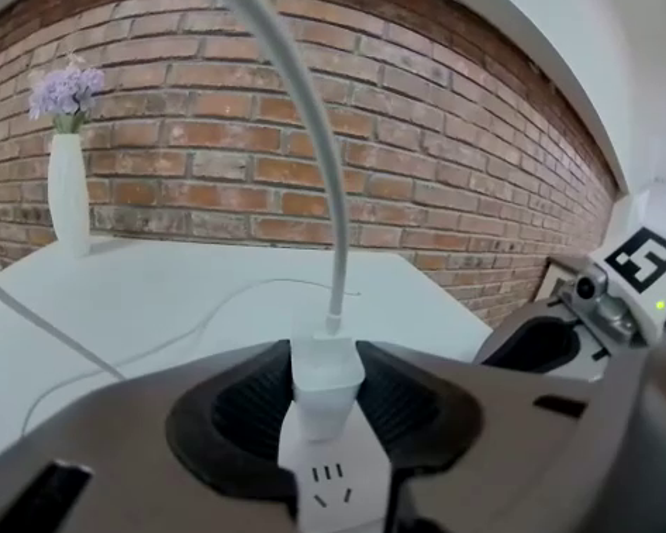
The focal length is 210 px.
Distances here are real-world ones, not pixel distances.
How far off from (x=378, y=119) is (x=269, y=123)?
0.743 ft

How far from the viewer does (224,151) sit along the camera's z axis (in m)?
0.340

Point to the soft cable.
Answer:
(294,88)

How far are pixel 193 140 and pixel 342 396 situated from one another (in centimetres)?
45.7

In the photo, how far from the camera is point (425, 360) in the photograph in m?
0.079

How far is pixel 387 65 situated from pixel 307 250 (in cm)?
44.6

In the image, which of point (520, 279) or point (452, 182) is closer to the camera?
point (452, 182)

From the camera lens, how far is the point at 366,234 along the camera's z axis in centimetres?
49.2

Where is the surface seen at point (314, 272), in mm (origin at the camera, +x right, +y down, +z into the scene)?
(-32, 11, 372)

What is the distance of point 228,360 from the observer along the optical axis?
7.6cm

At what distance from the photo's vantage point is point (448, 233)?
1.827 ft

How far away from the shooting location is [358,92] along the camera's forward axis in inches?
13.65

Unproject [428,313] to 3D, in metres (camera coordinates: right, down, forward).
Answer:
(0.141, 0.072, 0.303)

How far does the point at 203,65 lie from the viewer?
25.3cm

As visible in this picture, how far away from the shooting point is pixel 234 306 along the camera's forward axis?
0.255 meters

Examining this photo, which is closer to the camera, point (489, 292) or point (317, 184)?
point (317, 184)

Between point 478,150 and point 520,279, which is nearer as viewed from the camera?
point 478,150

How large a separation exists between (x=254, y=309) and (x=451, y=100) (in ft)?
2.026

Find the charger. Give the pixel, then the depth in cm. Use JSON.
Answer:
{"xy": [328, 374], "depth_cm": 10.0}
